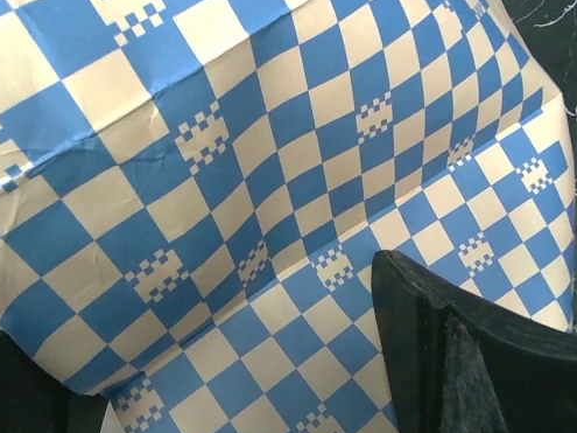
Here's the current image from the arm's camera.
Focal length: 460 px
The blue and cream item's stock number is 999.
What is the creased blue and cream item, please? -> A checkered sheet.
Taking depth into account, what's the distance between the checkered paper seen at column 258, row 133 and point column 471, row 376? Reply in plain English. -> The checkered paper seen at column 258, row 133 and point column 471, row 376 sit about 65 mm from each other.
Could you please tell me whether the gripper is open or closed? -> It is open.
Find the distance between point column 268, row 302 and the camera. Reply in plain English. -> Seen from the camera, point column 268, row 302 lies at a depth of 130 mm.
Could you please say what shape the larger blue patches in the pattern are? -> Squares.
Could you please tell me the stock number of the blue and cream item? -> Its stock number is 999.
